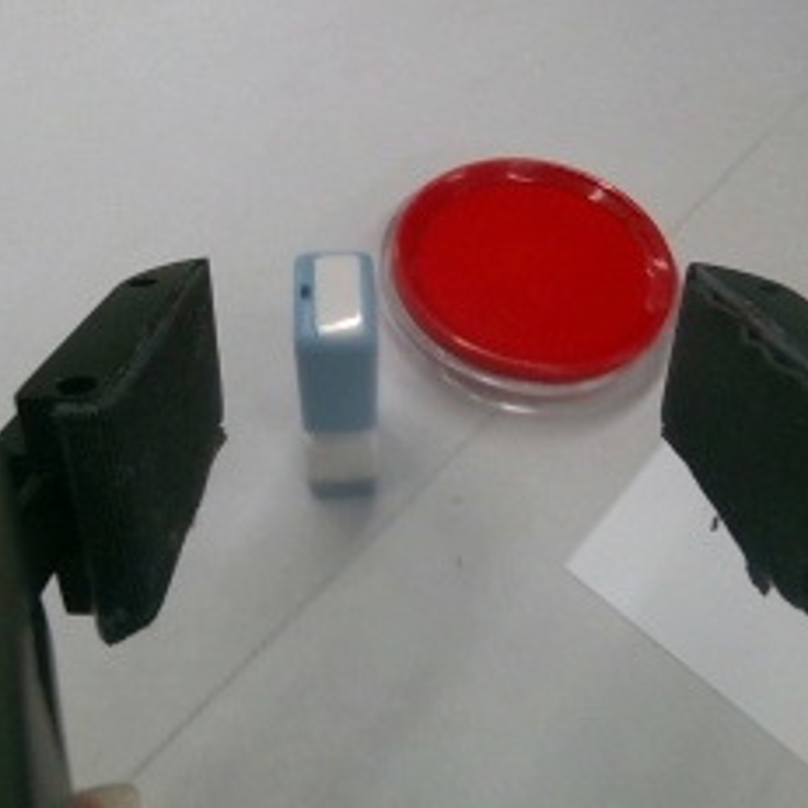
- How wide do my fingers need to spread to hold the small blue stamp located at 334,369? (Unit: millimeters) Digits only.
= 15
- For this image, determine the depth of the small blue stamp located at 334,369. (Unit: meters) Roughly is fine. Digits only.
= 0.15
